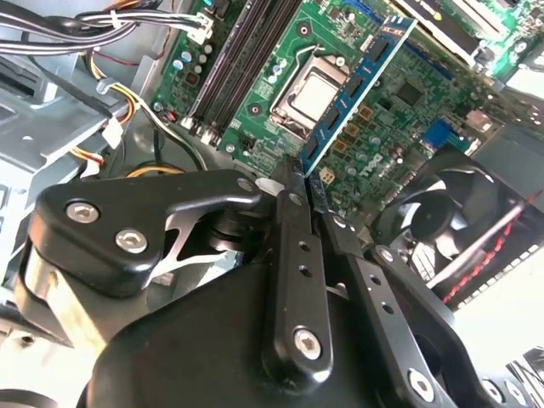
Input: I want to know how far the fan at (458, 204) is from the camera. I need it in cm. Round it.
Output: Around 22 cm
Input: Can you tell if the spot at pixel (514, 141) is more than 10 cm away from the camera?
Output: Yes
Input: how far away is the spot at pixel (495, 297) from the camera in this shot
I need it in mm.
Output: Around 193 mm
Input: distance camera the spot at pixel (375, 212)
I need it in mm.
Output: Around 335 mm
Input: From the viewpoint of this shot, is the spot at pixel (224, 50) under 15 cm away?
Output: No
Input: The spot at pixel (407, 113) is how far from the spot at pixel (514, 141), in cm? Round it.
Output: Around 9 cm
